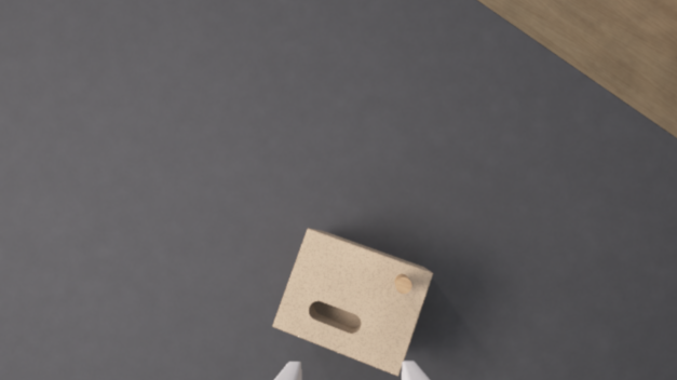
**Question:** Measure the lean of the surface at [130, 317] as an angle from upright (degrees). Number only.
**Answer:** 90

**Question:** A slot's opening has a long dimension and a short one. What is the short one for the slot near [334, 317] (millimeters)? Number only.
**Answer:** 14

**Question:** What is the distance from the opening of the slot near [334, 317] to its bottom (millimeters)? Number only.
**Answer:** 24

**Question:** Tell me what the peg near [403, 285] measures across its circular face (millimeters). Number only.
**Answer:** 10

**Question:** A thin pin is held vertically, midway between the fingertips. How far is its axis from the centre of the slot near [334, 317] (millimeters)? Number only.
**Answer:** 23

